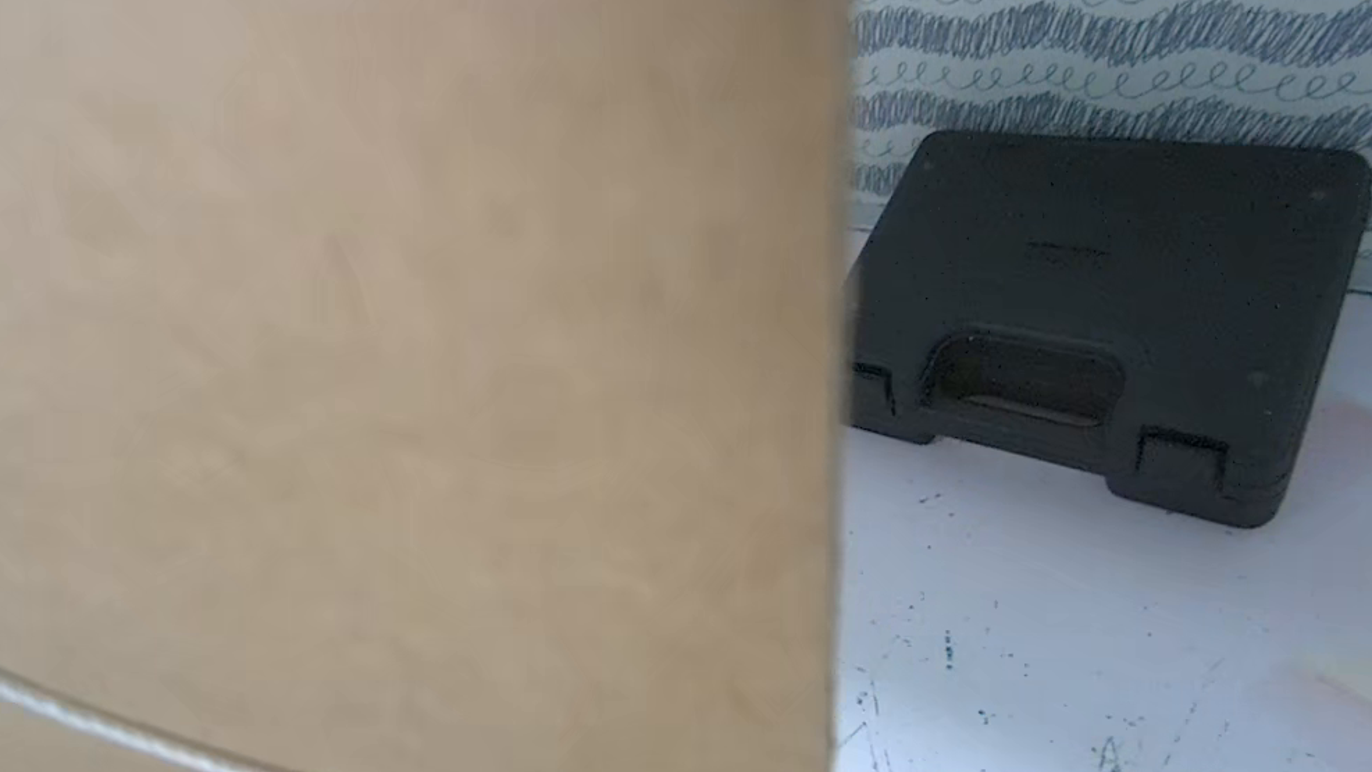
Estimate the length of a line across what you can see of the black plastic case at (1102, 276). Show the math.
True size: about 18.3 cm
Opposite edges: (1054, 462), (1139, 139)
Size in pixels = sqrt((1139 - 1054)^2 + (462 - 139)^2) = 334 px
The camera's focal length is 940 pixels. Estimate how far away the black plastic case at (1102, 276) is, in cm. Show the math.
Distance from the camera = focal length * true size / size in pixels = 940 * 18.3 / 334 = 51.5 cm
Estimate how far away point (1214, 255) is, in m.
0.463
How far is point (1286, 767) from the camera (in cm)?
39.1
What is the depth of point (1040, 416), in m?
0.481
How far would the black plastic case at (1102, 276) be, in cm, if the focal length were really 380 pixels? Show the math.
Distance from the camera = focal length * true size / size in pixels = 380 * 18.3 / 334 = 20.8 cm
